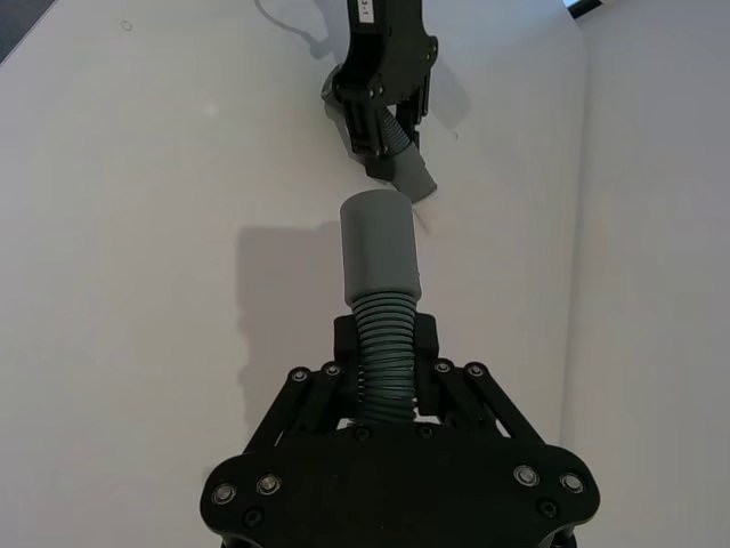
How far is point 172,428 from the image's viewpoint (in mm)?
193

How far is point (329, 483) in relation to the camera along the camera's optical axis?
0.328 ft

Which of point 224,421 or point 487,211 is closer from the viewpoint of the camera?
point 224,421

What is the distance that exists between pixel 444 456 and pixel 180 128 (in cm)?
20.2

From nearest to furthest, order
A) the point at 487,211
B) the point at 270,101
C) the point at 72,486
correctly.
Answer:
the point at 72,486 < the point at 270,101 < the point at 487,211

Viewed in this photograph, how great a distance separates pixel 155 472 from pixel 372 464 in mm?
125

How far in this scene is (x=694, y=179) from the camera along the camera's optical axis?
0.477 metres

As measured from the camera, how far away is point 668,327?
445mm

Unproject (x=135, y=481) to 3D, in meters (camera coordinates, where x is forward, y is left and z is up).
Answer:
(0.177, 0.093, -0.083)

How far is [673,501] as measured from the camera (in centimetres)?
40.1

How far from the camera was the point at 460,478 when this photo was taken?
100 millimetres

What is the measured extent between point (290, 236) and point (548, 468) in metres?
0.188

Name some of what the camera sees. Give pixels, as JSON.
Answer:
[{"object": "collar", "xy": [379, 244]}]

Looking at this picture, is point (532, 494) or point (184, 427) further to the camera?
point (184, 427)

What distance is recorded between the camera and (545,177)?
0.485 m

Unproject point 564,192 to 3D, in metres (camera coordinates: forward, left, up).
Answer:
(0.505, -0.223, 0.092)

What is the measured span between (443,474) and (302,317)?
0.163 metres

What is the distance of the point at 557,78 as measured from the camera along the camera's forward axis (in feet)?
1.803
